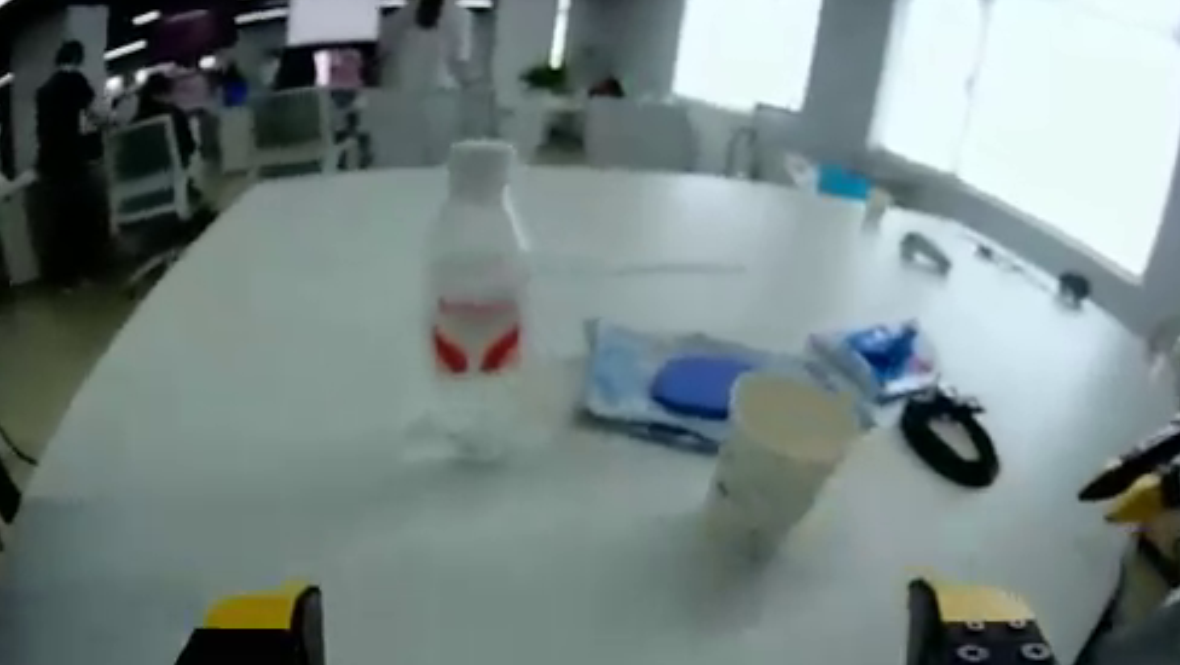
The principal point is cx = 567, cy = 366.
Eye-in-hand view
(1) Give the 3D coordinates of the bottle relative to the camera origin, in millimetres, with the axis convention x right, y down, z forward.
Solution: (-57, -52, 231)
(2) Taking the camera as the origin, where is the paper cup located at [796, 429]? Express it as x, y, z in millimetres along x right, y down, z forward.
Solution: (94, 27, 233)
